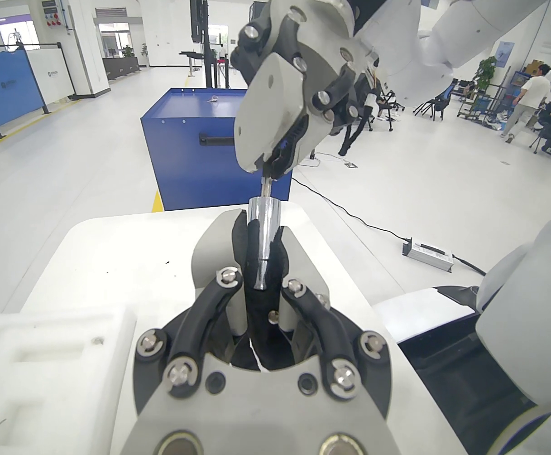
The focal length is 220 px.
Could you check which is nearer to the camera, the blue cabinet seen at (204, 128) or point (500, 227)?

The blue cabinet seen at (204, 128)

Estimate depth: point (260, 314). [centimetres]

11.1 centimetres

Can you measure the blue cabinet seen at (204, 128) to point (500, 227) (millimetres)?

2529 millimetres

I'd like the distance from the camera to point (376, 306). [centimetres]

72.5 centimetres

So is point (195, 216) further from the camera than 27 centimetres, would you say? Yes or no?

Yes

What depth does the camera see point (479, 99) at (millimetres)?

4973 millimetres

